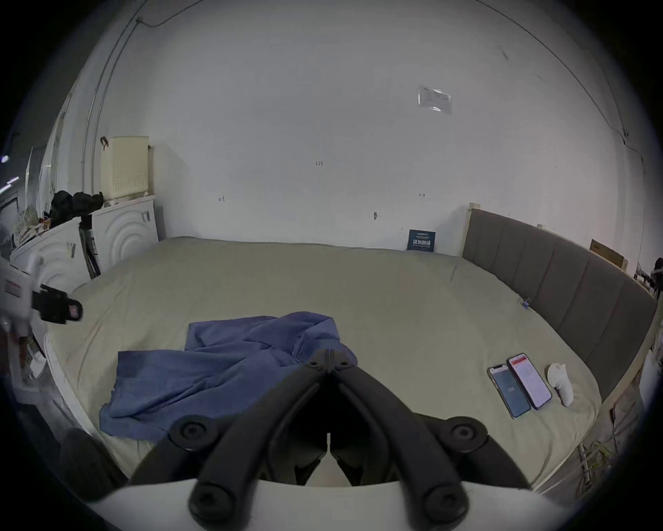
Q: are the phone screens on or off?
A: Both phone screens are lit up.
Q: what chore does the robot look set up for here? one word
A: Folding
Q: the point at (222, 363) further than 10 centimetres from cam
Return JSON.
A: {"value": true}
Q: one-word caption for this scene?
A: Bedroom
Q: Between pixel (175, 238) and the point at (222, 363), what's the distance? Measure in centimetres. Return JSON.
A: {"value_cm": 129.1}
